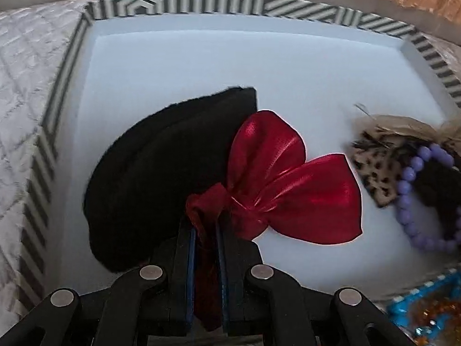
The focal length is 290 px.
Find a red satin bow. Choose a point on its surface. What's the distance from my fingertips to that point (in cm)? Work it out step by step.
Where the fingertips would meet: at (202, 224), depth ~ 13.1 cm
Red satin bow: at (311, 201), depth ~ 12.7 cm
Ahead = object depth - fingertip depth = 12.7 - 13.1 = -0.4 cm
Right of the fingertips ~ 5.1 cm
Down from the fingertips ~ -1.1 cm
Distance = sqrt(ahead**2 + right**2 + down**2) = sqrt((-0.4)**2 + 5.1**2 + (-1.1)**2) = 5.2 cm
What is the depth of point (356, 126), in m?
0.182
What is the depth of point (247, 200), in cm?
12.5
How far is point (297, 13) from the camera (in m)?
0.221
